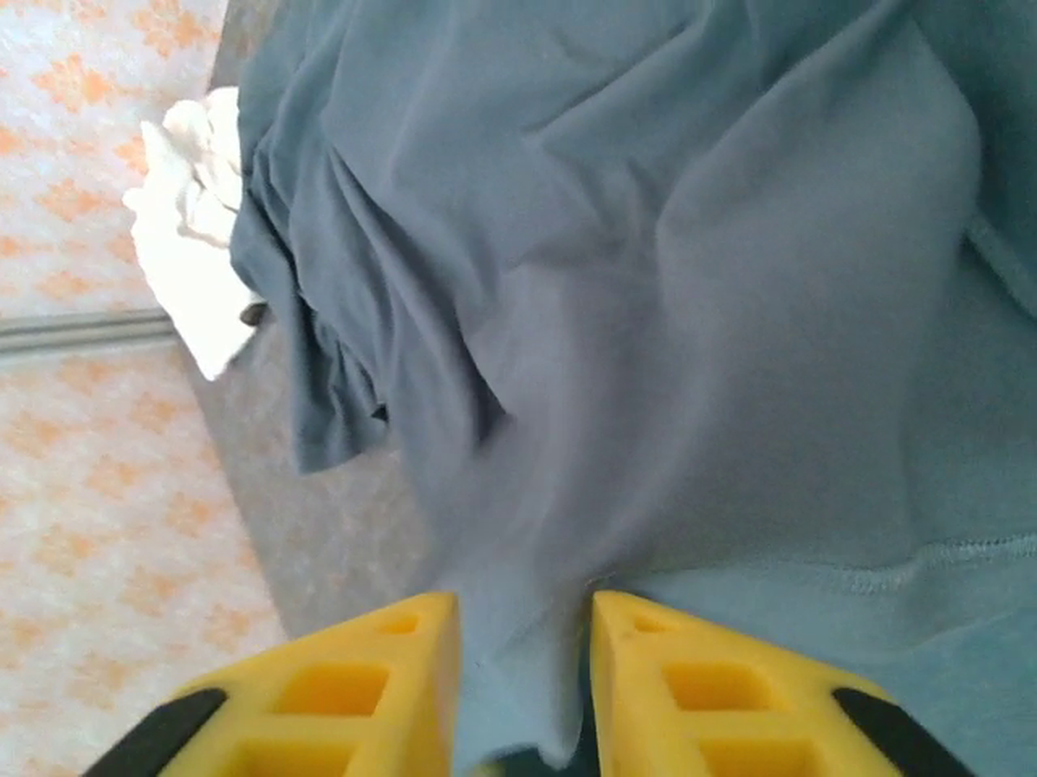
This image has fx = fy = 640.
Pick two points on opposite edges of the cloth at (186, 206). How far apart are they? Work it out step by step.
Actual size ≈ 25.5 cm
Edges: (176, 104), (205, 378)
Apparent size = sqrt((205 - 176)^2 + (378 - 104)^2) = 276 px
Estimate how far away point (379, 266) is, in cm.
40.4
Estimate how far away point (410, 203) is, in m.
0.378
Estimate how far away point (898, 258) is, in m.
0.161
